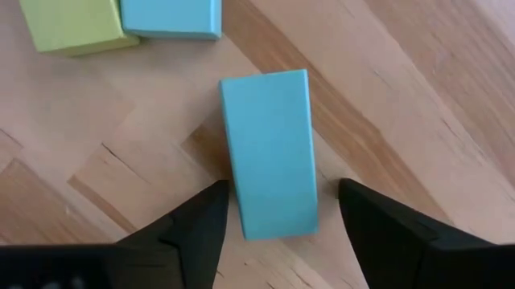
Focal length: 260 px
**What's the span of the blue block along its longest direction?**
~0.060 m

**Not the length, the width: how wide is the blue block?**
~0.030 m

